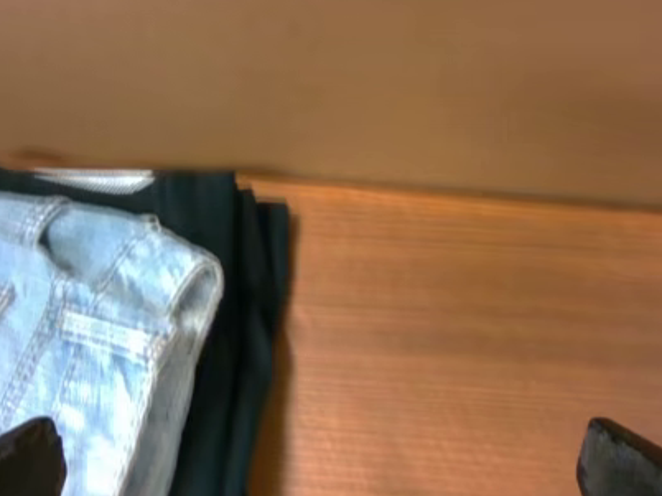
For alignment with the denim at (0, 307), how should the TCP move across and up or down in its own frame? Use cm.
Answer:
You'd move 15.2 centimetres to the left and 5.9 centimetres down.
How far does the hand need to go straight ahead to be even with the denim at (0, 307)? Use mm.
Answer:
About 143 millimetres.
